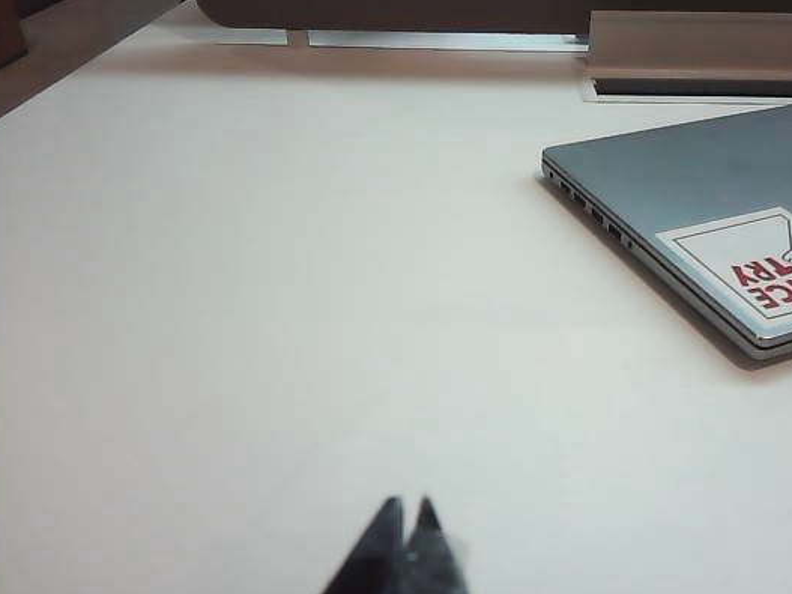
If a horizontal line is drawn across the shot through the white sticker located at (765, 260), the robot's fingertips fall below it.
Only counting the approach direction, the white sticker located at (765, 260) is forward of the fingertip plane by 25.5 cm.
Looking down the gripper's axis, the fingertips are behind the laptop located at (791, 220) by 29.9 cm.
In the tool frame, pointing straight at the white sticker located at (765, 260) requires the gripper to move down.
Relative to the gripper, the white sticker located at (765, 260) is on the right.
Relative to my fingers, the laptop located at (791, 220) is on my right.
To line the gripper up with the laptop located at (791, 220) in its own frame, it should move 19.2 cm to the right and 10.0 cm down.
